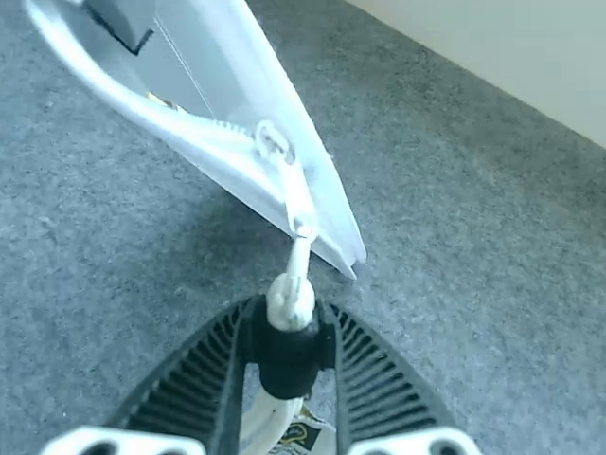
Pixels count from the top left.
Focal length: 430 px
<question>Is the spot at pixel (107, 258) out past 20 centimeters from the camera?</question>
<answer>Yes</answer>
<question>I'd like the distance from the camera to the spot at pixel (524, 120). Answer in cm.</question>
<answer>It's about 40.2 centimeters away.</answer>
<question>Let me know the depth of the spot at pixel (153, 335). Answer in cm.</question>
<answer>Estimated at 25.0 centimeters.</answer>
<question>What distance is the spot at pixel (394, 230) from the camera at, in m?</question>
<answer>0.314 meters from the camera.</answer>
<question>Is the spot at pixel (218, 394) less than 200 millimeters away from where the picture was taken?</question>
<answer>Yes</answer>
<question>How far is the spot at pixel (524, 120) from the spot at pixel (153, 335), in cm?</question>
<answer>~36.6 centimeters</answer>
